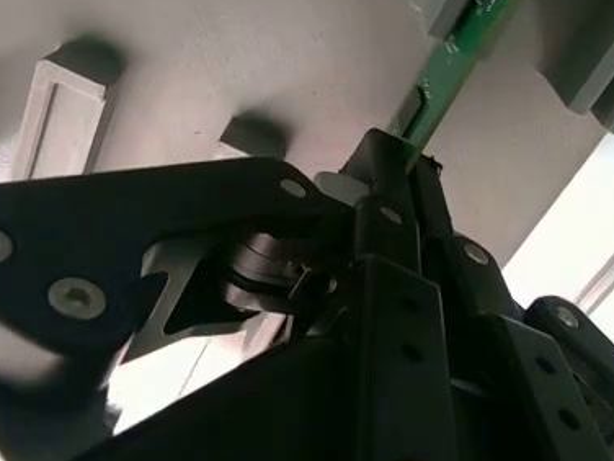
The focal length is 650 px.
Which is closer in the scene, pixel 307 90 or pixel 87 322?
pixel 87 322

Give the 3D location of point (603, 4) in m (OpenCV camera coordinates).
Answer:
(0.070, -0.053, 0.146)

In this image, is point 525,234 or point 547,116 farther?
point 525,234

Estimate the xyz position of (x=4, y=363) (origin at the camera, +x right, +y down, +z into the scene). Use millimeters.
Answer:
(-33, 14, 73)

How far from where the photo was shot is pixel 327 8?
0.156 meters

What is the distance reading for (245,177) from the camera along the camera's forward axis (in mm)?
115

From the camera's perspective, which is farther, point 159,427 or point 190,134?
point 190,134

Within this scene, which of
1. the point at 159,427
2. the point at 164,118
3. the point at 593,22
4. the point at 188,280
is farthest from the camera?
the point at 164,118

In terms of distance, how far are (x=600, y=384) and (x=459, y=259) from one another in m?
0.034

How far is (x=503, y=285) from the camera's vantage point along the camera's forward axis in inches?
4.83

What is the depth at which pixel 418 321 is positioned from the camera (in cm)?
9.1

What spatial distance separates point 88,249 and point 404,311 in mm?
43

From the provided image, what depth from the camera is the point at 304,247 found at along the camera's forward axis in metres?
0.116

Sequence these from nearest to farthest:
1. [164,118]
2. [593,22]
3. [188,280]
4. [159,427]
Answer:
[159,427] < [188,280] < [593,22] < [164,118]

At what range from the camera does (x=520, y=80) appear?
15.9 cm

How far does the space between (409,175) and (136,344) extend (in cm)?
7.8

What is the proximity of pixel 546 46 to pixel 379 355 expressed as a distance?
10.7cm

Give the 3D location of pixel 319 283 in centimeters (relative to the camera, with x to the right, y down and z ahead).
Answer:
(0.2, 0.9, 11.7)

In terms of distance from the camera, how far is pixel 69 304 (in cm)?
7.6

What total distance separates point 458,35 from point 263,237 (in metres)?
0.069

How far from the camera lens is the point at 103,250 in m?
0.085

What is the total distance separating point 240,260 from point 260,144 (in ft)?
0.211

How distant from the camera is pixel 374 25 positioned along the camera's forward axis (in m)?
0.156
